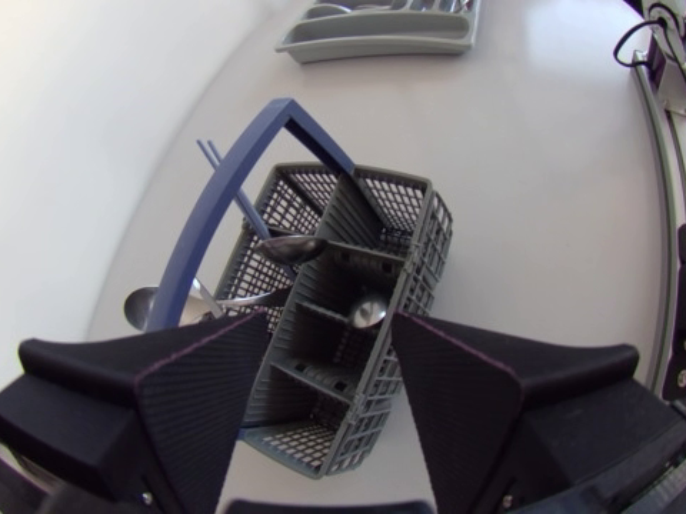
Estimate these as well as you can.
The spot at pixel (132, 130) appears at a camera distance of 56 cm.
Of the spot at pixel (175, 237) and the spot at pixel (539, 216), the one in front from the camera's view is the spot at pixel (539, 216).
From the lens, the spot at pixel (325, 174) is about 27 cm away.
